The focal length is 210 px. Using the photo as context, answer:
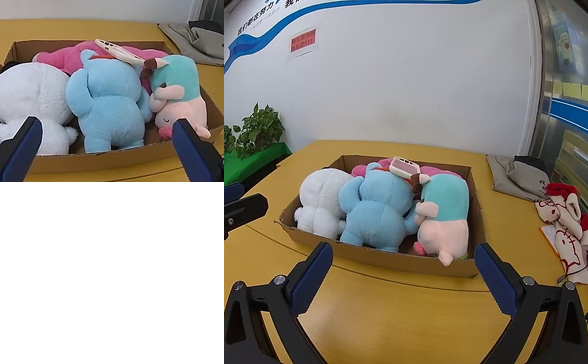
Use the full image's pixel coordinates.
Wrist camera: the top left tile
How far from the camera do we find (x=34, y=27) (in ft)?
2.658

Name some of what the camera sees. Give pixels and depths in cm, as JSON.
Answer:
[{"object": "white phone case", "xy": [119, 50], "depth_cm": 39.6}, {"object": "pink plush", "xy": [65, 56], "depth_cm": 49.1}, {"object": "cardboard box", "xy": [105, 161], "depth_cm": 32.2}, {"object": "blue plush", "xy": [105, 99], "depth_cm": 34.9}, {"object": "white plush", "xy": [31, 92], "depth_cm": 30.7}, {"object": "teal-and-pink pig plush", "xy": [176, 96], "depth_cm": 35.7}]

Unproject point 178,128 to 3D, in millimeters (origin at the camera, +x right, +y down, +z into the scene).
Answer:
(38, 22, 114)

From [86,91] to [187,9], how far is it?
37.34 inches

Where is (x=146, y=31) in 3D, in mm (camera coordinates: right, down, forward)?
(162, -269, 913)

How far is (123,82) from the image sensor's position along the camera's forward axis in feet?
1.180

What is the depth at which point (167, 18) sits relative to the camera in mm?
1042

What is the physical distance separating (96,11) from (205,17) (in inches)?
24.76

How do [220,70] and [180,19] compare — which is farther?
[180,19]

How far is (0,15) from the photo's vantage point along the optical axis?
82.7 cm

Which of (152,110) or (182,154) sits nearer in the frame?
(182,154)

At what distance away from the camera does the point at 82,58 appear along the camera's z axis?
387mm

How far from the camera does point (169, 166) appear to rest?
1.235ft

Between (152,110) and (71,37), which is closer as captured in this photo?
(152,110)

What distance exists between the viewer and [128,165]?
364mm

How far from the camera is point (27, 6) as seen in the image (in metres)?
0.837

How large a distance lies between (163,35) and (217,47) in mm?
256

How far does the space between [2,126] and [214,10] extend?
3.834 ft
